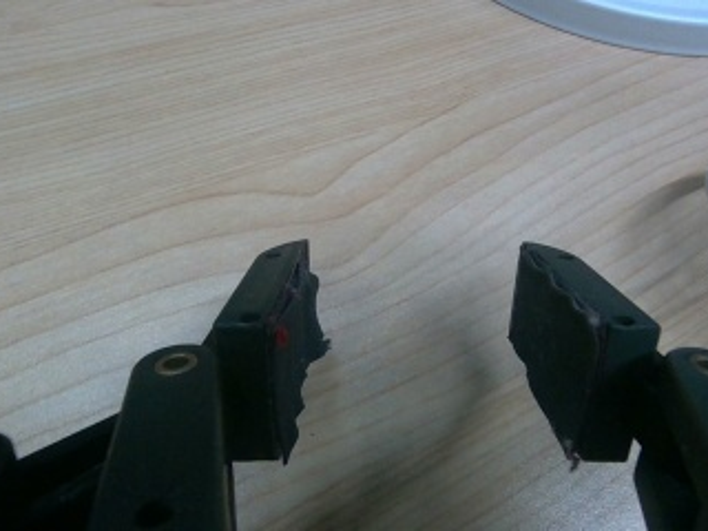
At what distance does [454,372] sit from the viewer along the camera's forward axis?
4.51 inches

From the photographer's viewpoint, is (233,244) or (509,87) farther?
(509,87)

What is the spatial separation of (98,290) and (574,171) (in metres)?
0.140

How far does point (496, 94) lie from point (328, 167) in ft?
0.214

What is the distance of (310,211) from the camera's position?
13.8cm

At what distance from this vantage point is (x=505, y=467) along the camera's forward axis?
0.341 ft

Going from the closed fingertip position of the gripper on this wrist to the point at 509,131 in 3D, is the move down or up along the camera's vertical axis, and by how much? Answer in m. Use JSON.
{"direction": "up", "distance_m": 0.045}

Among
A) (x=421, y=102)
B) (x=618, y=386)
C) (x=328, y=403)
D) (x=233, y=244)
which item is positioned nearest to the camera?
(x=618, y=386)

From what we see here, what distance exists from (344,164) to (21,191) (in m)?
0.094

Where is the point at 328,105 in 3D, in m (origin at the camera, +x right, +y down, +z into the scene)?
(-0.008, -0.053, 0.159)

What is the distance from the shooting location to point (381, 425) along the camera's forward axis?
10.8cm

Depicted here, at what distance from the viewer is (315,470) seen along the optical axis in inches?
4.10

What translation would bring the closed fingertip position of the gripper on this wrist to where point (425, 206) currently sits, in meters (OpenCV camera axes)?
(0.007, -0.019, 0.028)

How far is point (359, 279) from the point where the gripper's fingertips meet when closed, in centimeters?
2.0

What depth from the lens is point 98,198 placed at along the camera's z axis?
0.460ft

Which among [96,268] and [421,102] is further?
[421,102]

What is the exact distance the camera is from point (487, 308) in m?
0.123

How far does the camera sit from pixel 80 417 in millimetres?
110

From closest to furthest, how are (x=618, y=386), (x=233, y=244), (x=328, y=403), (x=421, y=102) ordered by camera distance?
1. (x=618, y=386)
2. (x=328, y=403)
3. (x=233, y=244)
4. (x=421, y=102)

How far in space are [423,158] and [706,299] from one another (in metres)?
0.087

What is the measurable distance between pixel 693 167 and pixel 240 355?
0.151m

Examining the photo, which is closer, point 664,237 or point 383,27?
point 664,237

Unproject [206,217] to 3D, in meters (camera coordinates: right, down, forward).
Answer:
(-0.041, -0.013, 0.137)

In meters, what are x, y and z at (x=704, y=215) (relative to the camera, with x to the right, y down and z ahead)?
(0.103, -0.015, 0.137)

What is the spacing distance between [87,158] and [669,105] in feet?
0.624

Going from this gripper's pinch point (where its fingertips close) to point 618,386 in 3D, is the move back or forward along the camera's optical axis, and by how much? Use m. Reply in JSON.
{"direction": "back", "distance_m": 0.042}

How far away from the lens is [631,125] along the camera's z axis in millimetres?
155
